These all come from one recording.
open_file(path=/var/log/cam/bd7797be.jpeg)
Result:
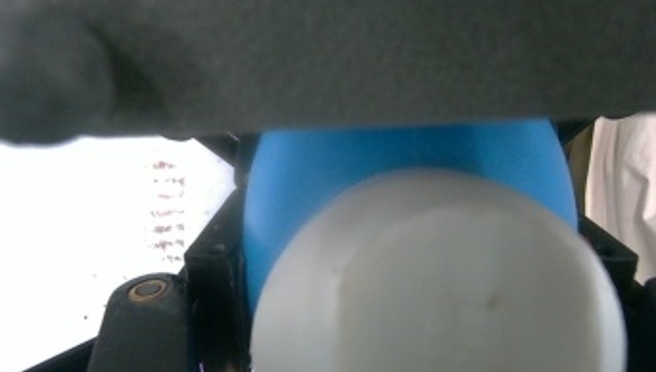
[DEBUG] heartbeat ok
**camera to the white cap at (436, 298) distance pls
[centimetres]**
5.2

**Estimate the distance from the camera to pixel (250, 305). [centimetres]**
7.6

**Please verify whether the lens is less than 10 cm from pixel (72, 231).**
nope

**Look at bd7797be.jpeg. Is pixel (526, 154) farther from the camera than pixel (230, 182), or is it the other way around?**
pixel (230, 182)

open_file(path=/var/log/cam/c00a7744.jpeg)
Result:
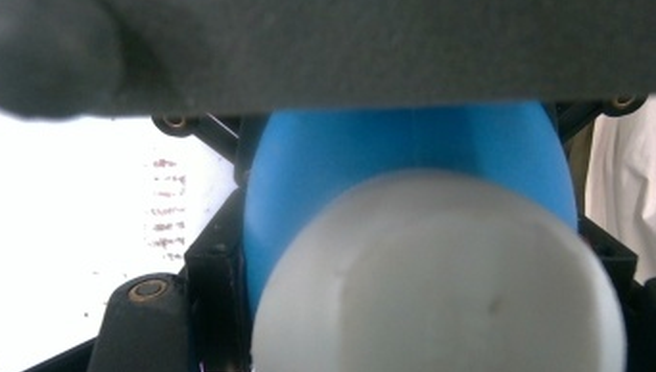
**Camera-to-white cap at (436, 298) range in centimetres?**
5.1

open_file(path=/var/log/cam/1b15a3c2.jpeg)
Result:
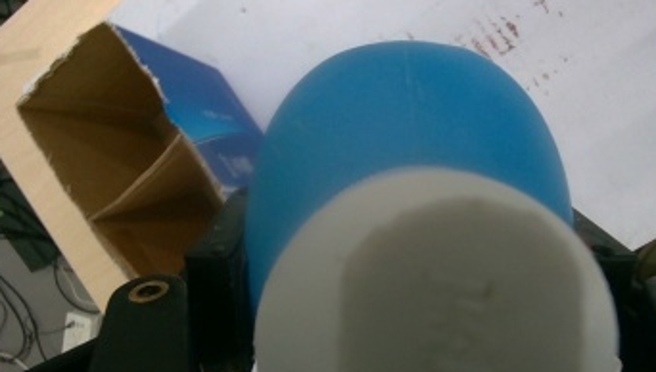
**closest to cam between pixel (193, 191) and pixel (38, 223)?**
pixel (193, 191)

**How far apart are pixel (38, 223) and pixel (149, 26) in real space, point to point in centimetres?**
108.3

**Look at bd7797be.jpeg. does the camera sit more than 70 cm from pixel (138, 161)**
nope

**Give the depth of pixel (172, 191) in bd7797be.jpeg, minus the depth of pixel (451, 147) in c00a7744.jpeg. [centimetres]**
23.5

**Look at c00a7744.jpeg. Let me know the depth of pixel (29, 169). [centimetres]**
30.4

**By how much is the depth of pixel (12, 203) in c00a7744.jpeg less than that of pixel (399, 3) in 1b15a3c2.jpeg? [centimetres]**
9.3

